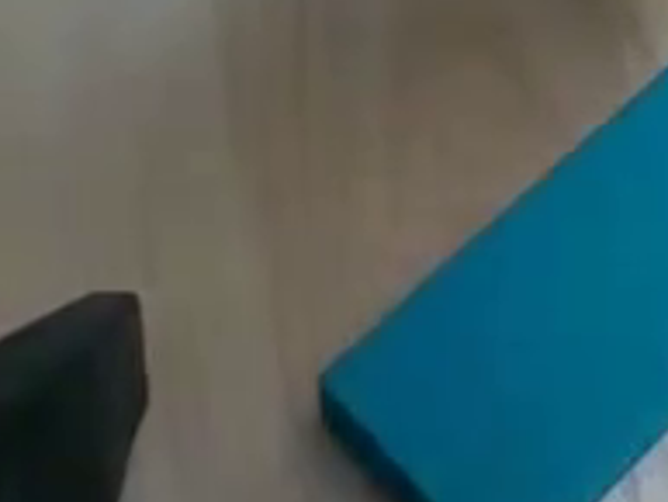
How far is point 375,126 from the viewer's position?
10.1cm

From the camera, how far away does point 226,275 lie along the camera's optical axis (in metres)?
0.097

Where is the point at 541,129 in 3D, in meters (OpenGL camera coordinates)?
(0.019, 0.011, -0.102)

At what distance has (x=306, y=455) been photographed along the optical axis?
92mm

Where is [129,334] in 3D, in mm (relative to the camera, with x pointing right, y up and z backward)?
(-16, -6, -90)

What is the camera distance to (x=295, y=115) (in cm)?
10.2

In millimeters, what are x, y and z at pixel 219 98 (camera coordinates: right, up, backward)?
(-10, 14, -103)

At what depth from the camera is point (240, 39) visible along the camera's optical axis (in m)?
0.105

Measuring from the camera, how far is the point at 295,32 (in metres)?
0.105

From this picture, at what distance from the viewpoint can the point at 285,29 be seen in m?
0.105

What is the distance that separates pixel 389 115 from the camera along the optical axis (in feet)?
0.334

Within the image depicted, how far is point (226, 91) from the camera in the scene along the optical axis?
10.3cm
